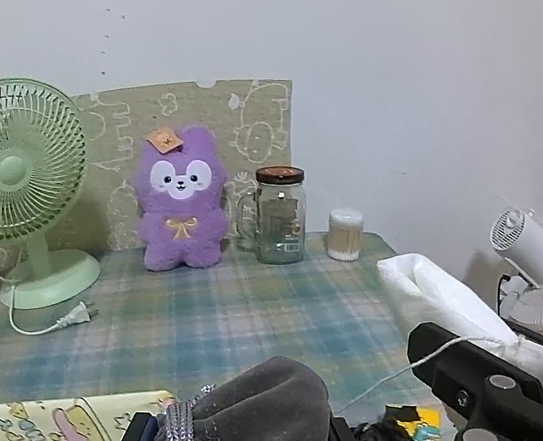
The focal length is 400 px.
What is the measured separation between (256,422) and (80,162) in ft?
1.55

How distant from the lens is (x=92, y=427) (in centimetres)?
20.8

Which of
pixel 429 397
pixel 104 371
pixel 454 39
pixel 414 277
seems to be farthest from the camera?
pixel 454 39

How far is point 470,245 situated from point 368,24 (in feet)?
1.71

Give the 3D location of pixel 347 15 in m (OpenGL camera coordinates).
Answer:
(0.136, 0.365, -0.629)

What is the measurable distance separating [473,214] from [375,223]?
25.0cm

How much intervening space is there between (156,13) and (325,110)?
325 millimetres

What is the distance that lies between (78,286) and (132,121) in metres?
0.28

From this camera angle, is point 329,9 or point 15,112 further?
point 329,9

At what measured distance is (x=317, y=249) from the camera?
0.67m

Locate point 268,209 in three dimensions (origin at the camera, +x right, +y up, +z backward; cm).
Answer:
(-0.4, 1.7, -59.5)

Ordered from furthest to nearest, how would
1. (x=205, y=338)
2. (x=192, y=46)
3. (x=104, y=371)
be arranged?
1. (x=192, y=46)
2. (x=205, y=338)
3. (x=104, y=371)

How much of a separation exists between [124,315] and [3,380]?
0.585ft

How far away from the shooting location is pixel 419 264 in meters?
0.14

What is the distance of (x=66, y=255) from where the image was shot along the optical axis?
1.999 ft

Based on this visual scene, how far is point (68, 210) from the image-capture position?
491 millimetres

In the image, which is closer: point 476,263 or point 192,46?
point 192,46

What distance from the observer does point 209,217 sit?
59.6cm

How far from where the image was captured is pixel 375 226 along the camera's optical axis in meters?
0.77

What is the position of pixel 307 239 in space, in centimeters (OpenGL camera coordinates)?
(6.4, -3.4, -71.3)

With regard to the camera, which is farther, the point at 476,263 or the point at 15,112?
the point at 476,263

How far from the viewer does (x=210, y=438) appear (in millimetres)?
90

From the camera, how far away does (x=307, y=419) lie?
8.9 centimetres
